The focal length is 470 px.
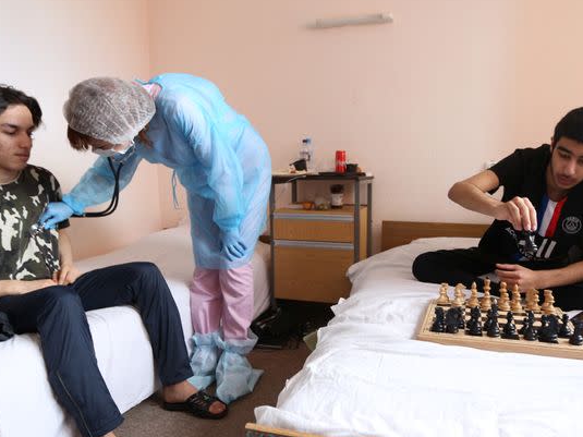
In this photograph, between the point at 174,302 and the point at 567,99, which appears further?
the point at 567,99

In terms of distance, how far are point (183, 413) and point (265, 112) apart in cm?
177

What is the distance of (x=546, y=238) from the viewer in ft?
4.92

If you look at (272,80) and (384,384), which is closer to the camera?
(384,384)

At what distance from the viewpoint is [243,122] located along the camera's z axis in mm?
1830

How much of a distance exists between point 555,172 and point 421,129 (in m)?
1.18

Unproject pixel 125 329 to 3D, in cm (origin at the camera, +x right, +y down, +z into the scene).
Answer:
(-53, 36, 151)

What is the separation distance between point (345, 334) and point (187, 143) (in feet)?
2.74

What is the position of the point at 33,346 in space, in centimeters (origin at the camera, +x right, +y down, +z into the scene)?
(-68, 34, 126)

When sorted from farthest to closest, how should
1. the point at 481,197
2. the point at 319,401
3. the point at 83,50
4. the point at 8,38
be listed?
1. the point at 83,50
2. the point at 8,38
3. the point at 481,197
4. the point at 319,401

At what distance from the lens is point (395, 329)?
1.20m

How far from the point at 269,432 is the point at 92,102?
3.56ft

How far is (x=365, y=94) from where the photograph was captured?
8.58 feet

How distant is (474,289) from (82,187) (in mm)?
1352

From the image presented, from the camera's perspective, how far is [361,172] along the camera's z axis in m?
2.38

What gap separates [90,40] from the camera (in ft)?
8.28

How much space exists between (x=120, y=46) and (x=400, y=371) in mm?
2505

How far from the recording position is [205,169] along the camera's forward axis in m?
1.65

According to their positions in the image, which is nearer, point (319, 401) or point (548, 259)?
point (319, 401)

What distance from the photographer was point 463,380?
93 cm

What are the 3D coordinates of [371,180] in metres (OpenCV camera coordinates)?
(0.42, -0.20, 2.49)

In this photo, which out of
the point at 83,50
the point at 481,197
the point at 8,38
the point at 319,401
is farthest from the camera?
the point at 83,50

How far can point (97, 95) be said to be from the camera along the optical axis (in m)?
1.41
